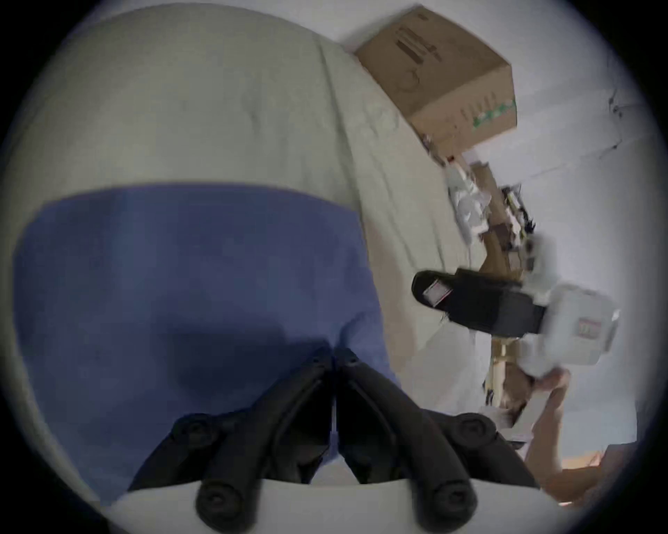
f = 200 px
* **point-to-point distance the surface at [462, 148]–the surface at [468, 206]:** 50.2 cm
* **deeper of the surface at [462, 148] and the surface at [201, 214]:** The surface at [462, 148]
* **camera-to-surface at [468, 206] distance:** 56.6 cm
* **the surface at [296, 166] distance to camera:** 15.8 cm
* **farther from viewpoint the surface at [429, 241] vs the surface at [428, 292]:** The surface at [429, 241]
